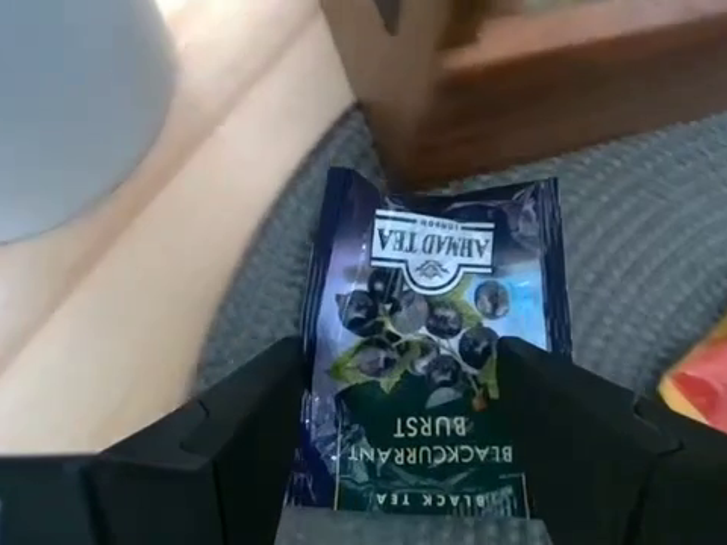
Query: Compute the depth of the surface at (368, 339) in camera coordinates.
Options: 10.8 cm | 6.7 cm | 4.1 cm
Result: 10.8 cm
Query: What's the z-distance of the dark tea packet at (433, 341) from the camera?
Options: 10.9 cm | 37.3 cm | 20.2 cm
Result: 10.9 cm
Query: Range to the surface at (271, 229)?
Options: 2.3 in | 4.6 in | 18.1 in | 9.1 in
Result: 4.6 in
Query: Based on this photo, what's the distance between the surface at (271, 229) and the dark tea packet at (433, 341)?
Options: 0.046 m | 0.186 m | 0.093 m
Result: 0.046 m
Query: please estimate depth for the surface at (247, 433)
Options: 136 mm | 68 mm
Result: 68 mm
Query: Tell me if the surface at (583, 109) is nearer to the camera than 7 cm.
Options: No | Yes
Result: No
